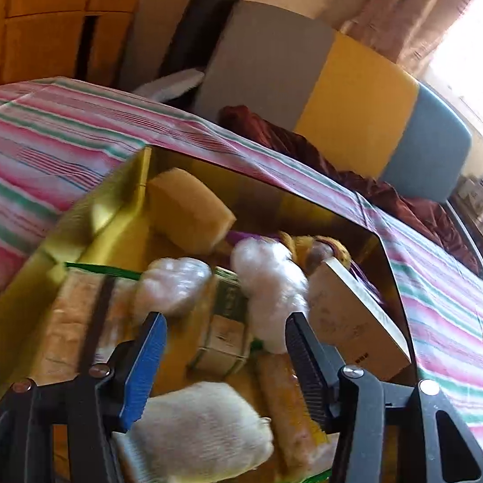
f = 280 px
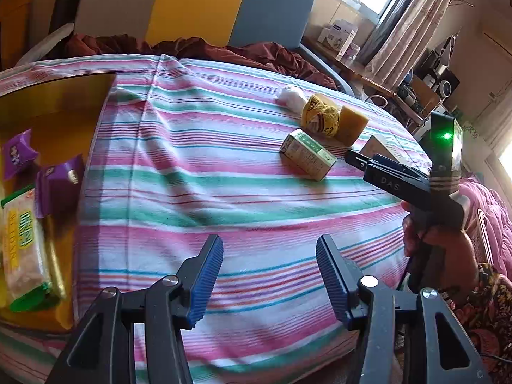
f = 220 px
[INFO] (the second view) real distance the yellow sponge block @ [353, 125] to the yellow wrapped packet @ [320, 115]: 7.3 centimetres.
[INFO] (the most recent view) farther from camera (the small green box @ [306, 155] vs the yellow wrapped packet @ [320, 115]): The yellow wrapped packet.
